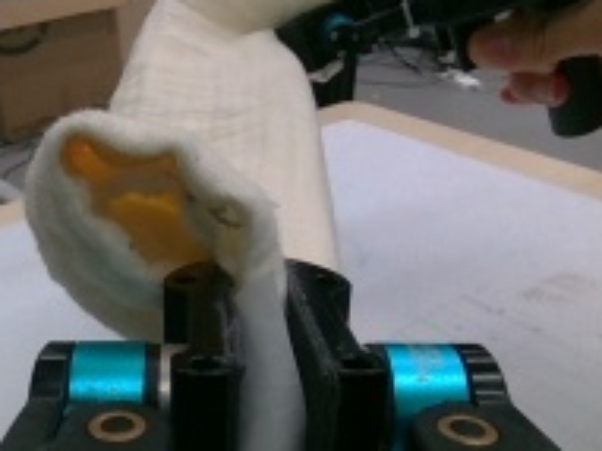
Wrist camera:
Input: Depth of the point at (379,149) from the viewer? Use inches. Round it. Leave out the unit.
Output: 25
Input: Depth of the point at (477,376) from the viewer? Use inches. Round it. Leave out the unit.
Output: 3
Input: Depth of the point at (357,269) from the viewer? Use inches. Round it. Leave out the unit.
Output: 18
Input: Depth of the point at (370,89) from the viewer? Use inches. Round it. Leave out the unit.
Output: 122
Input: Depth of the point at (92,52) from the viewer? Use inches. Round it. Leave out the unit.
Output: 98
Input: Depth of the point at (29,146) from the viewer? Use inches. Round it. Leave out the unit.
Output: 92
